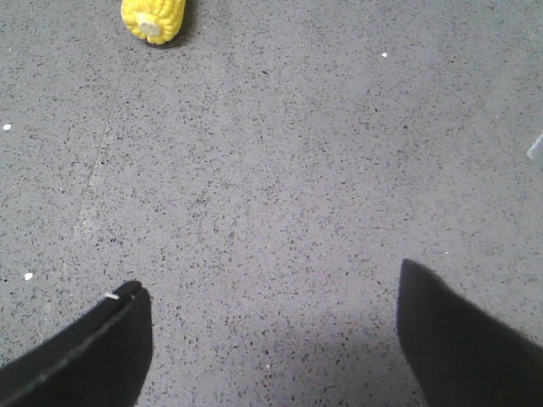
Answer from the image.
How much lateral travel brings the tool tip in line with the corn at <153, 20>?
10.1 cm to the left
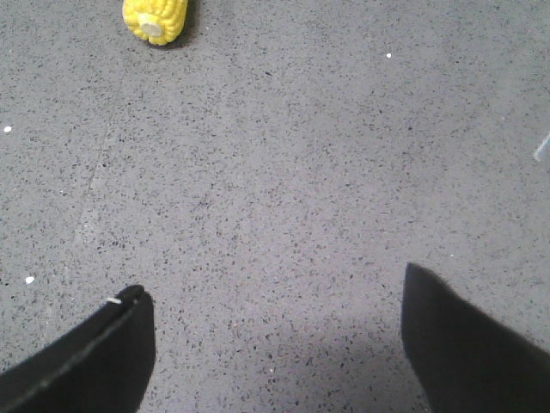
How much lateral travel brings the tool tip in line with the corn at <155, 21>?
10.1 cm to the left
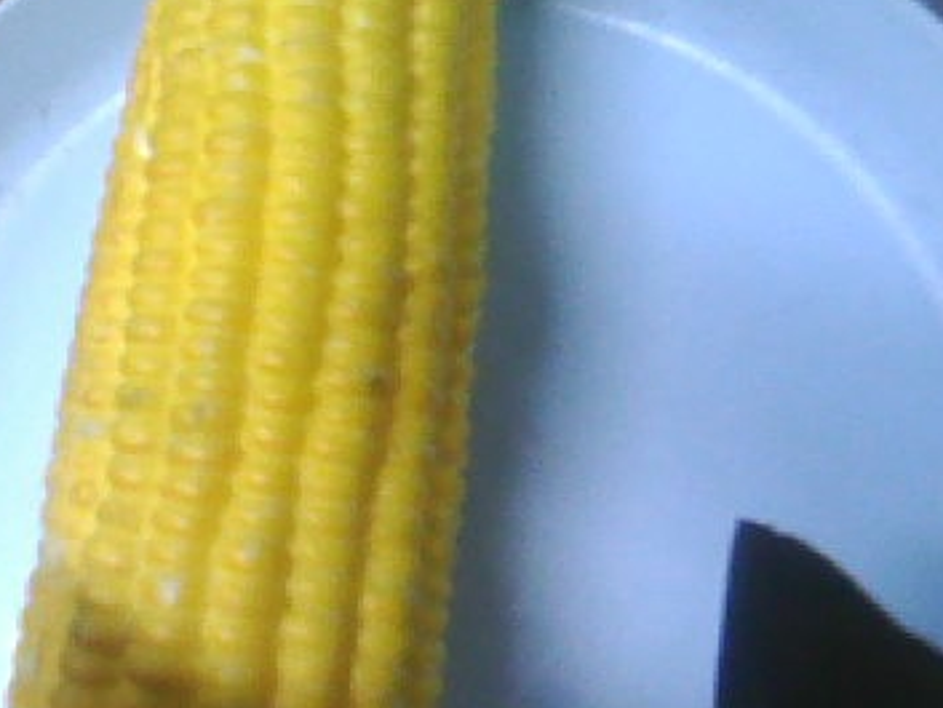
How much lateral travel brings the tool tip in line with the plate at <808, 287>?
6.3 cm to the right
